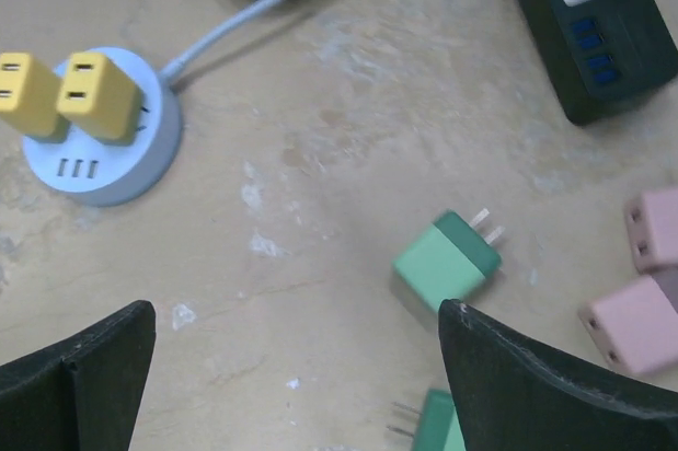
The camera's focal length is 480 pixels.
If the picture were rotated 90 degrees to the left, would the green plug @ [438, 449] sit below or above the yellow plug @ [100, 101]?
Answer:
above
Imagine a barrier running down the left edge of the frame. Which would be nearer to it sideways, the green plug @ [438, 449] or the yellow plug @ [100, 101]?
Answer:
the yellow plug
Scanning this photo from bottom to top, which of the green plug @ [438, 449] or the yellow plug @ [100, 101] do you reach last?
Answer:
the yellow plug
